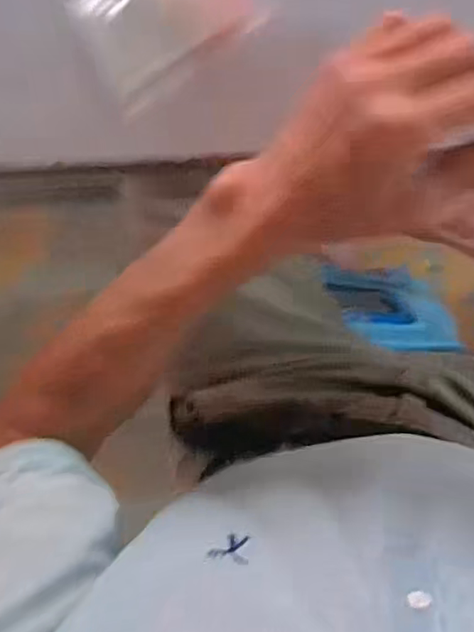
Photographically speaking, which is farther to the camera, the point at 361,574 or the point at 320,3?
the point at 320,3

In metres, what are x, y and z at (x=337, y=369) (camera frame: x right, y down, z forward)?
(0.085, 0.045, 0.460)

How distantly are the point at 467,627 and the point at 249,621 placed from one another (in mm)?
98

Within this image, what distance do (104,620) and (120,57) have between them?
12.17 inches

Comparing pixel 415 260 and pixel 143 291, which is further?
pixel 415 260

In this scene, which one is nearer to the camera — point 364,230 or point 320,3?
point 364,230

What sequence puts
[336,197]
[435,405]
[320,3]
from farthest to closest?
[435,405] → [320,3] → [336,197]

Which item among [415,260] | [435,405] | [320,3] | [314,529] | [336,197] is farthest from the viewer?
[415,260]

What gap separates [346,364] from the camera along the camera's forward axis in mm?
464

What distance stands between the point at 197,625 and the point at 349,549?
0.289 ft

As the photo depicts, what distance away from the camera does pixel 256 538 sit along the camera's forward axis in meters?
0.30

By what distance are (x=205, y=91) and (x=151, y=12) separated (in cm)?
5.5

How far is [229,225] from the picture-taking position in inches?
11.63

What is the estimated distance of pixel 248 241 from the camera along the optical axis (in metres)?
0.29

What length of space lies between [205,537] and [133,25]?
30.0 centimetres

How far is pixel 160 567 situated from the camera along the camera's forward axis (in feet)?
0.89

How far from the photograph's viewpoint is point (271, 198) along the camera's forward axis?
284mm

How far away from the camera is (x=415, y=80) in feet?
0.77

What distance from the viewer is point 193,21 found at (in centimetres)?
34.2

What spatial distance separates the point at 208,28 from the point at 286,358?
0.26 meters

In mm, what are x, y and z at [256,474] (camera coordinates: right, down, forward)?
(12, 100, 346)

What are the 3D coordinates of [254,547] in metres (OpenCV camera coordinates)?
(0.009, 0.122, 0.290)

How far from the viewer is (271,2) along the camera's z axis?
0.36 meters
